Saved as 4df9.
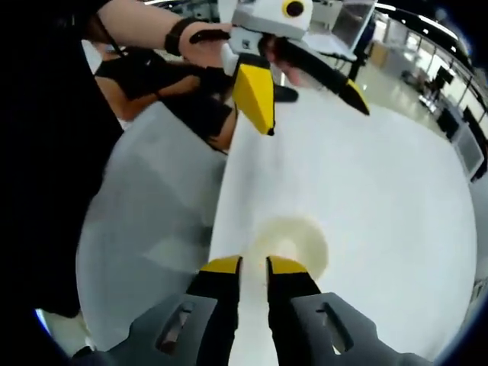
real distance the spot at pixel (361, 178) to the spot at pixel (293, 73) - 24.7 cm
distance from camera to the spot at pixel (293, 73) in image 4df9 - 15.8 cm
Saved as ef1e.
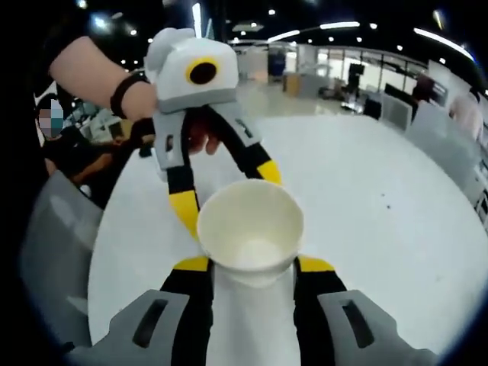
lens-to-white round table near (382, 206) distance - 24.2 cm
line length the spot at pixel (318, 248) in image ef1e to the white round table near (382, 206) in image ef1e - 17.6 cm
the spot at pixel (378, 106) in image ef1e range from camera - 257.7 cm
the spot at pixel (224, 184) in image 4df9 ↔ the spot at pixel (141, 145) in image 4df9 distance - 16.1 cm
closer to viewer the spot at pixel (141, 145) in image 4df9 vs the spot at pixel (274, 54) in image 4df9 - The spot at pixel (274, 54) in image 4df9
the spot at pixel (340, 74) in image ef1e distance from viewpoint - 380.5 cm
